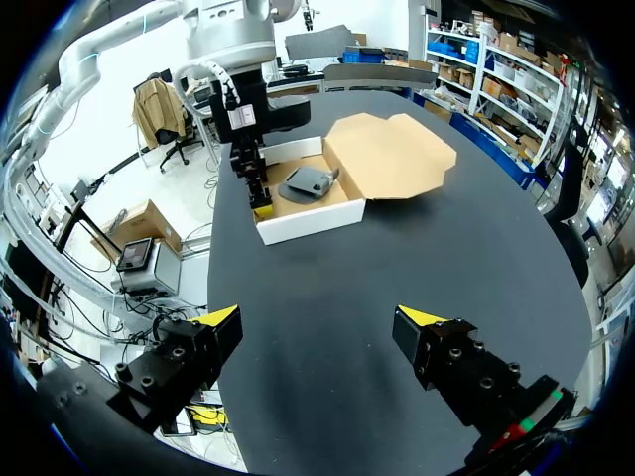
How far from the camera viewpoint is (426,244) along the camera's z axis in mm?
262

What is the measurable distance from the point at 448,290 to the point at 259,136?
0.992 feet

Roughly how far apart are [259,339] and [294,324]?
4.3cm

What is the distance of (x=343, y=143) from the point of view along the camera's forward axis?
0.34 metres

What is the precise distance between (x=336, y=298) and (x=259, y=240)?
0.13 meters

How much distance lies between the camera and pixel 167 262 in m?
0.90

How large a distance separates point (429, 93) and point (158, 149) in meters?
4.17

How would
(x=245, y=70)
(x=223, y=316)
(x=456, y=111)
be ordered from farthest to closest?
(x=456, y=111), (x=245, y=70), (x=223, y=316)

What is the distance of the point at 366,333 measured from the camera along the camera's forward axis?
20.2 cm

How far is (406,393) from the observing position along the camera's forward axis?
0.16m

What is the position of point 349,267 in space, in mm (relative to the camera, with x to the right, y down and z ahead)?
(36, 35, 251)

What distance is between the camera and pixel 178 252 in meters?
1.16

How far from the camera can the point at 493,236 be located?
25.9cm

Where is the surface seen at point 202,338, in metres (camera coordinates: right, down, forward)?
(-0.046, 0.040, 0.066)

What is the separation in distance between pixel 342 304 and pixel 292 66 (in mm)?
1562

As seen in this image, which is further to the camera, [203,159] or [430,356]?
[203,159]

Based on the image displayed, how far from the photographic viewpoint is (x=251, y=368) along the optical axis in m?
0.18

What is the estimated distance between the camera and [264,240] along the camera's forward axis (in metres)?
0.27

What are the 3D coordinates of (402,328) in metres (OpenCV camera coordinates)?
(0.044, 0.048, 0.098)

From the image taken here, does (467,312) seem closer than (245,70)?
No

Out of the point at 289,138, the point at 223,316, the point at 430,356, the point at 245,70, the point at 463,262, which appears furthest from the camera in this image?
the point at 289,138

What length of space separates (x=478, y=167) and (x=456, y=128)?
235.0 cm
